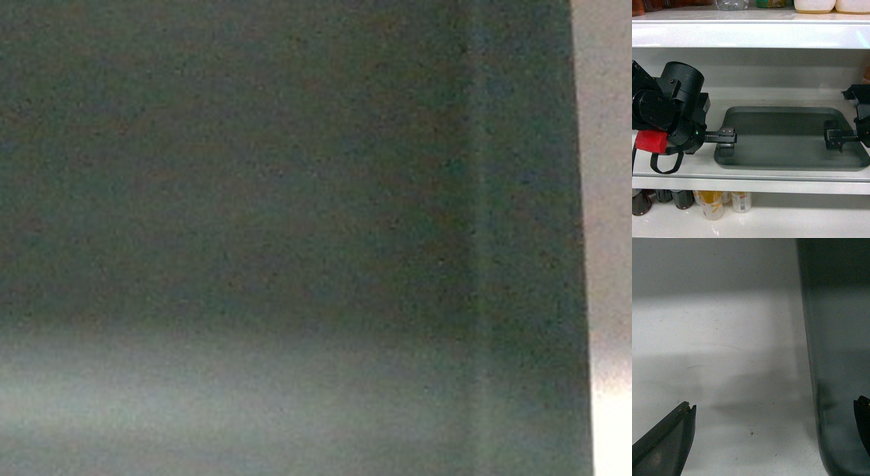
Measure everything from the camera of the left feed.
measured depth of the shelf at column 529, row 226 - 14.3 cm.
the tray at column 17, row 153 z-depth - 13.9 cm.
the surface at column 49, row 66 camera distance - 14.6 cm.
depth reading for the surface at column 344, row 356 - 13.5 cm.
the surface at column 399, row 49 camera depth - 15.4 cm.
